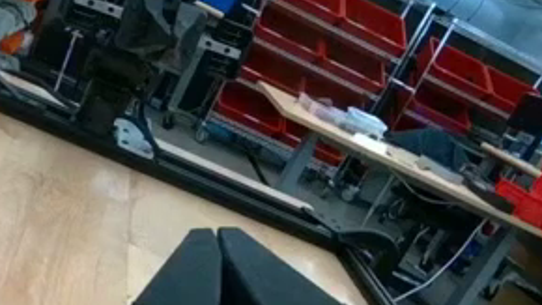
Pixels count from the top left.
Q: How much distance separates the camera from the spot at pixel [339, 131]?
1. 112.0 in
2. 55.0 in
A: 1.
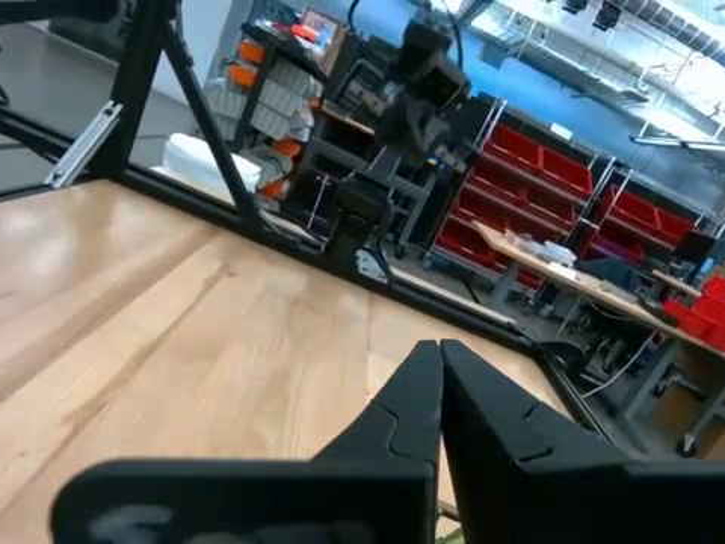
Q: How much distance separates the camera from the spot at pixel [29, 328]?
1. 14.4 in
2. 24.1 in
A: 1.
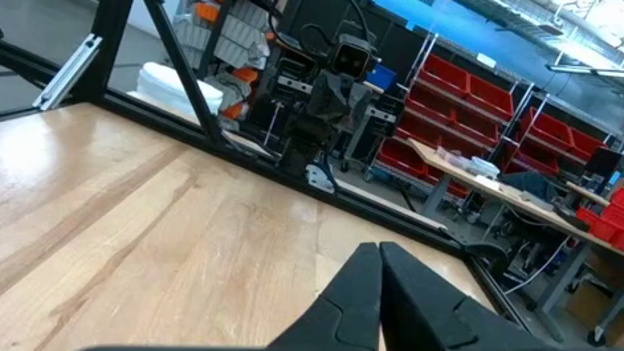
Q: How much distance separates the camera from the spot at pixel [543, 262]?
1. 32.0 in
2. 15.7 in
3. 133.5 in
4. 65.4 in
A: 3.
